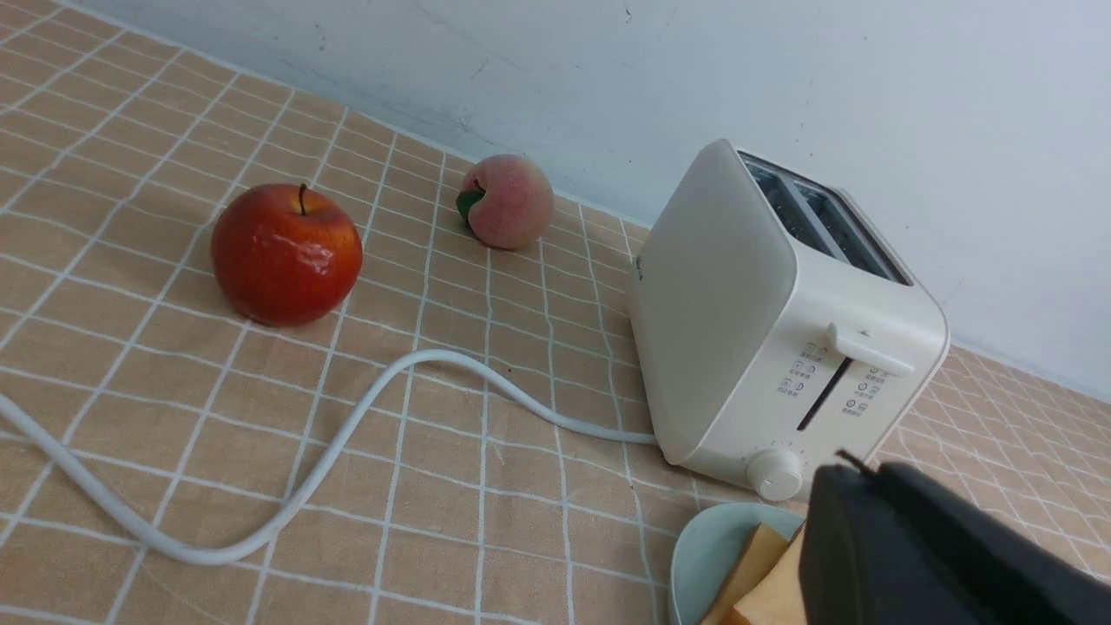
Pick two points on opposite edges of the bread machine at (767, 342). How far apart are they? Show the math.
Actual size: about 21.3 cm
Edge pixels: (691, 470), (853, 201)
Size in the image = sqrt((853 - 691)^2 + (470 - 201)^2) = 314 px
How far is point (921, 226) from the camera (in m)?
0.89
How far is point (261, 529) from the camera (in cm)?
34.6
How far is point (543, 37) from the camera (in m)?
0.72
